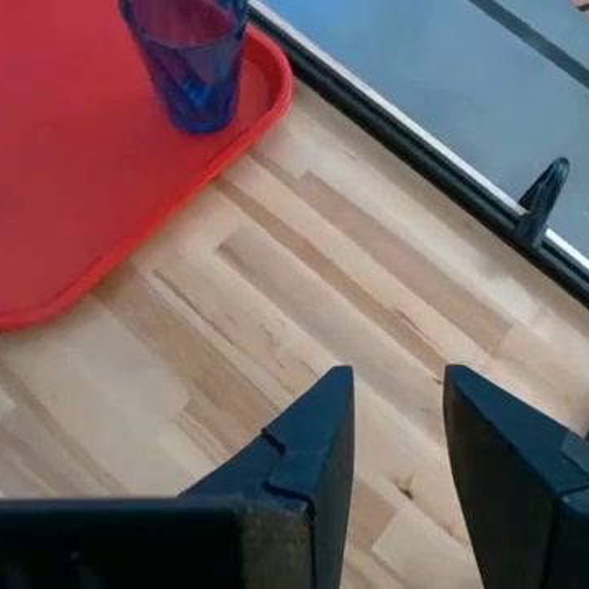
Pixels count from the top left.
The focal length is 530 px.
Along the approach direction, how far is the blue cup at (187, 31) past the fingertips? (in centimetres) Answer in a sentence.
The forward distance from the fingertips along the gripper's axis to the blue cup at (187, 31) is 38.6 cm.
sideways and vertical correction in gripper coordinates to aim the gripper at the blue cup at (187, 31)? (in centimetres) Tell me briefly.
Go 15.0 cm left and 10.7 cm up.
